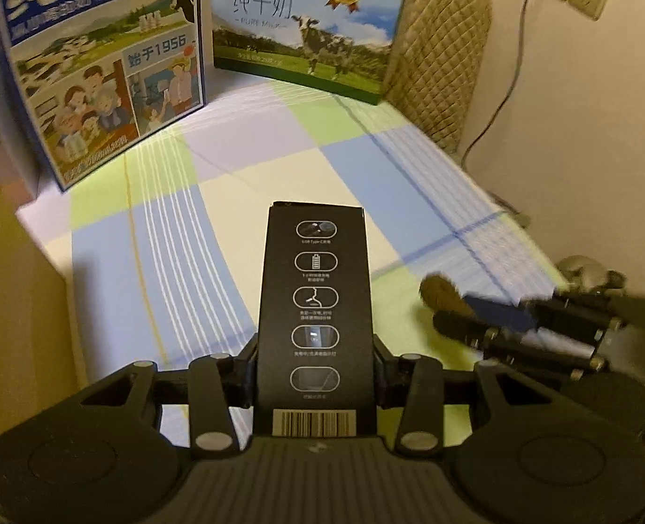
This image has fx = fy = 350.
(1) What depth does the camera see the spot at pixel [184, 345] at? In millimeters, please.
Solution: 251 mm
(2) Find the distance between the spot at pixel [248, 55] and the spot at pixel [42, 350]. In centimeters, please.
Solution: 47.2 cm
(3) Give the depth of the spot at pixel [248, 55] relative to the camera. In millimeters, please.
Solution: 455 mm
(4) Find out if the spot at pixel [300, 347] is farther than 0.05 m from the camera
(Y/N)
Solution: Y
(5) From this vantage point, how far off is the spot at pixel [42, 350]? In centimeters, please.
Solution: 17.5 cm
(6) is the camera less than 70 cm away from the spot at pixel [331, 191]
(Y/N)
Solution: Y
